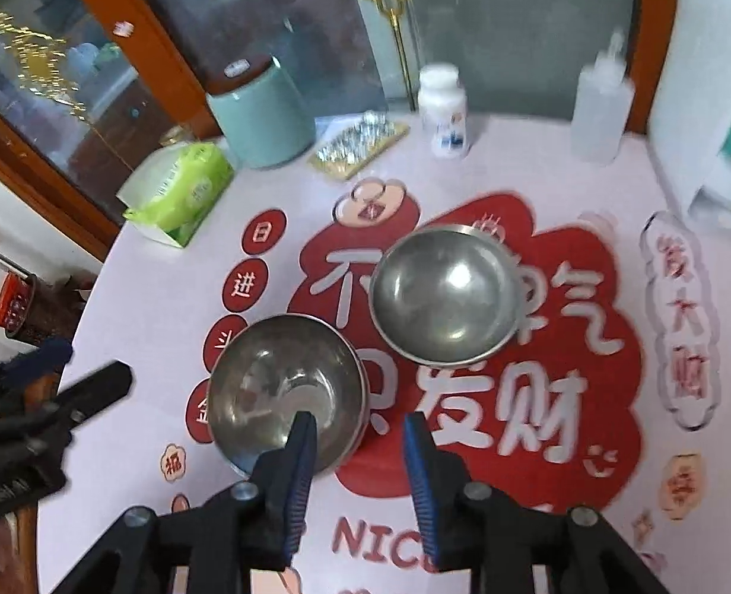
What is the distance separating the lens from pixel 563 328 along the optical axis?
0.272 metres

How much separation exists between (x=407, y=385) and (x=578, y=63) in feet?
1.453

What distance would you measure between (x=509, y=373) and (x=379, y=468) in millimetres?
126

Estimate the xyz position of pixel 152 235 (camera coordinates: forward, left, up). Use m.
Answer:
(0.419, 0.281, 0.087)

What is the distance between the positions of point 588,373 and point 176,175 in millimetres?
501

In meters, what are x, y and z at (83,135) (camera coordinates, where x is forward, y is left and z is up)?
(0.881, 0.962, 0.590)

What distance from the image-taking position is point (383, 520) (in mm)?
238

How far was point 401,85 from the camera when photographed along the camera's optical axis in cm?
43.8

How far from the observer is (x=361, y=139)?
0.421m

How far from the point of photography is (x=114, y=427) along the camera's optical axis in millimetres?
330

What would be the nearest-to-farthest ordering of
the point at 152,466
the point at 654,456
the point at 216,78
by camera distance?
the point at 654,456 → the point at 152,466 → the point at 216,78

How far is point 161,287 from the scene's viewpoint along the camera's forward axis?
0.403 meters

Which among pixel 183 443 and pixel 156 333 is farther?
pixel 156 333

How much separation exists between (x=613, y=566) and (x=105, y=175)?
1256 millimetres

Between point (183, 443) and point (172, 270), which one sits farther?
point (172, 270)

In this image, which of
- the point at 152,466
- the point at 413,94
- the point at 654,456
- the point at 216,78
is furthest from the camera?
the point at 413,94

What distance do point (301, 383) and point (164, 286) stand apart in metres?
0.260

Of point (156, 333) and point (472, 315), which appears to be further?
point (156, 333)

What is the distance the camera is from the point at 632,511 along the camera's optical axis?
0.189m

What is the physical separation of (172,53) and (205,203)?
251mm

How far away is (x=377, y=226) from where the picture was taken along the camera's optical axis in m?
0.361

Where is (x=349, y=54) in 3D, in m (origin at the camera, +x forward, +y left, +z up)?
(0.404, 0.020, 0.323)

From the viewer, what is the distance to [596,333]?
262mm
